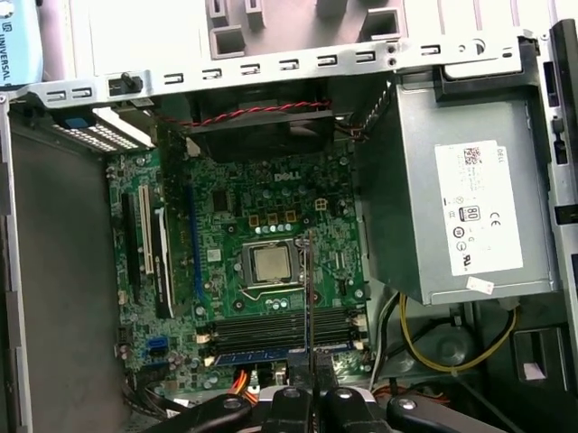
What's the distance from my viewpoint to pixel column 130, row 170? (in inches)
About 14.2 in.
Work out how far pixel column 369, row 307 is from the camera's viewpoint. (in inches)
About 14.1 in.
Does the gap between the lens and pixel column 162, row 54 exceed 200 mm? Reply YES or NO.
YES.
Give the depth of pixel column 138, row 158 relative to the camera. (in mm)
About 358 mm.
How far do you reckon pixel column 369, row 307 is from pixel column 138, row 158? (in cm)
About 27.6 cm.
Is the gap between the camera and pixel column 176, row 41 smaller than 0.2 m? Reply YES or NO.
NO.
